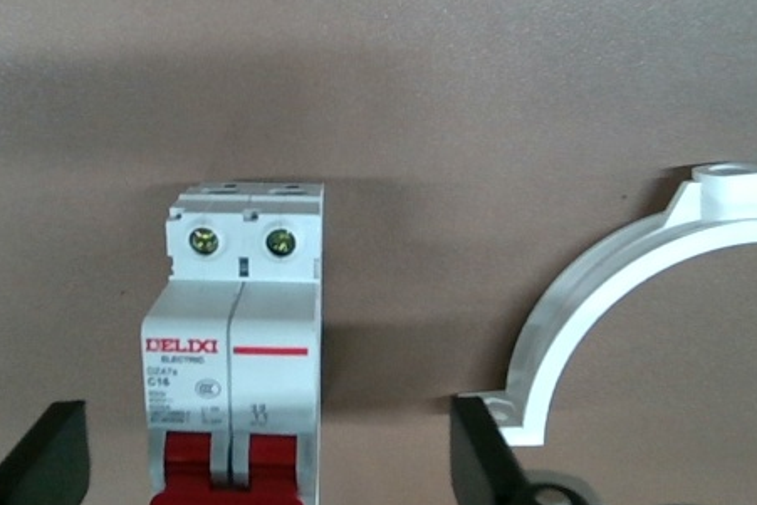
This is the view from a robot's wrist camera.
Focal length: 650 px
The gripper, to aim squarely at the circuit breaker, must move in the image up.
